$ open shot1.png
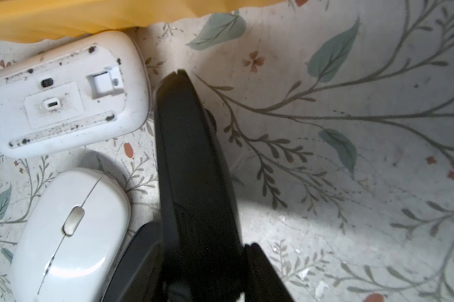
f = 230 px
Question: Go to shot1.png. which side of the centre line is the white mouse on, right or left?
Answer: left

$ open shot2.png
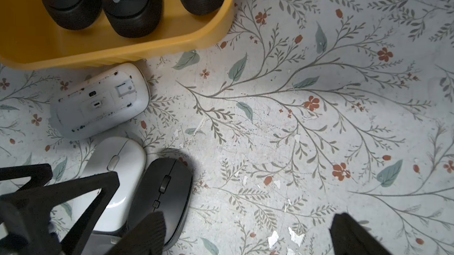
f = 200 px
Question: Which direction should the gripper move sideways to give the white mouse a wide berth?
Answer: right

